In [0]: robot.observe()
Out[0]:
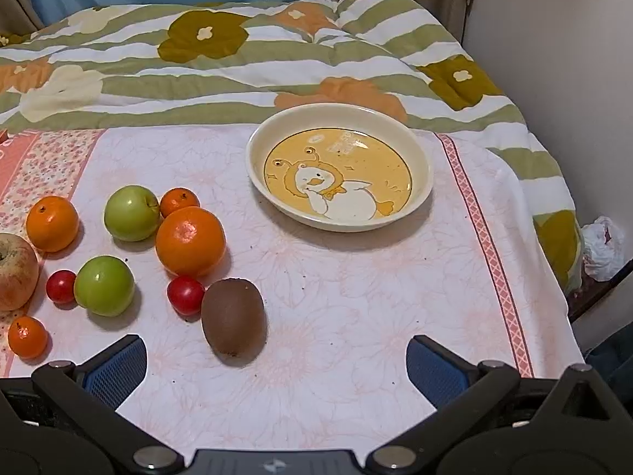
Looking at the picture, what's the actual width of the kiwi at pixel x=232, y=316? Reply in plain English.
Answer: The real width of the kiwi at pixel x=232, y=316 is roughly 0.050 m.
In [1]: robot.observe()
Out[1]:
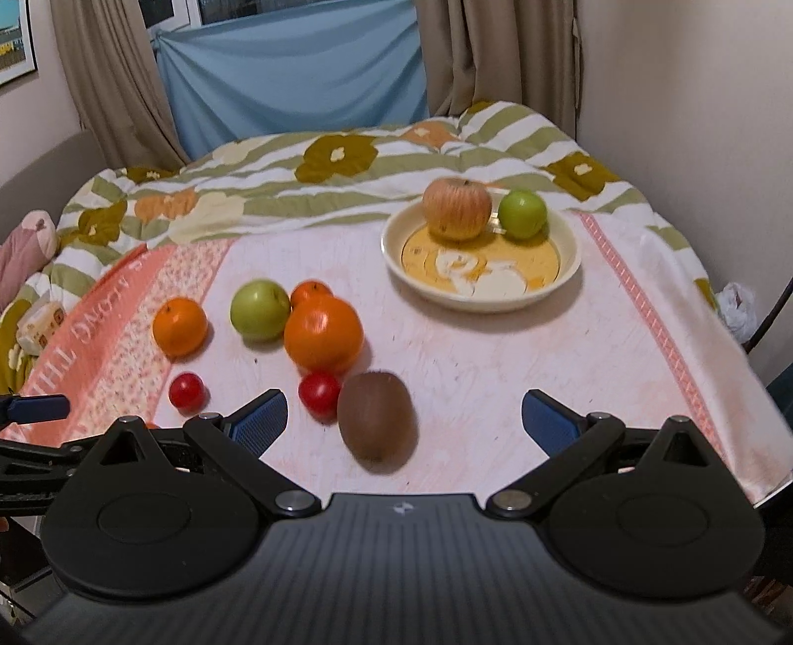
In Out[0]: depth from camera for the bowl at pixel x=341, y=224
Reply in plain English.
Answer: The bowl at pixel x=341, y=224 lies at roughly 0.355 m from the camera.
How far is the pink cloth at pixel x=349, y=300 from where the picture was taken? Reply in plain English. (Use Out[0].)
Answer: From where the picture was taken, the pink cloth at pixel x=349, y=300 is about 0.346 m away.
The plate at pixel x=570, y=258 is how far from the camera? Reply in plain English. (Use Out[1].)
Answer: In camera coordinates, the plate at pixel x=570, y=258 has a depth of 0.325 m.
